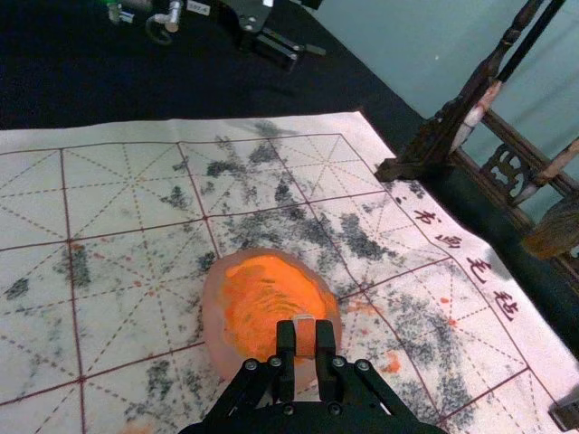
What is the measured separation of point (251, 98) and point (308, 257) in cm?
24.0

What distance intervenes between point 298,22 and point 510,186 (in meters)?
0.517

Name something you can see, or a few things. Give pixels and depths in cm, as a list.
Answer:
- small block [306,339]: 15.1 cm

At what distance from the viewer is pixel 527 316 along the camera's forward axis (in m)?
0.299

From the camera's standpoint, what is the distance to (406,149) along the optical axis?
1.211 feet

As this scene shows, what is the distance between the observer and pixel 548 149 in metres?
0.385

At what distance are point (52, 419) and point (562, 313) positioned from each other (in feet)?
1.272

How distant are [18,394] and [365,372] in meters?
0.184

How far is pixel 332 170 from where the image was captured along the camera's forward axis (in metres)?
0.381

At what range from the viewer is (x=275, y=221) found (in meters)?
0.312

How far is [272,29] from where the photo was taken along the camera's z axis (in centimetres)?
61.1

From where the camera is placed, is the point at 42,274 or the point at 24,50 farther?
the point at 24,50

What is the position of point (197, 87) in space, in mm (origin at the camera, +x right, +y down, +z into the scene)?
(-108, -156, 426)

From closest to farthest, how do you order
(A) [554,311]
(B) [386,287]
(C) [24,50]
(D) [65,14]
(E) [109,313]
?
(E) [109,313], (B) [386,287], (A) [554,311], (C) [24,50], (D) [65,14]

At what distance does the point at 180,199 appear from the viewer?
0.992ft

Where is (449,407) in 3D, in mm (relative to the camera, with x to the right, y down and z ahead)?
(106, 125, 232)

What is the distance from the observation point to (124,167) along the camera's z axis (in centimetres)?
31.0

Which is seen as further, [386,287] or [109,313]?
[386,287]
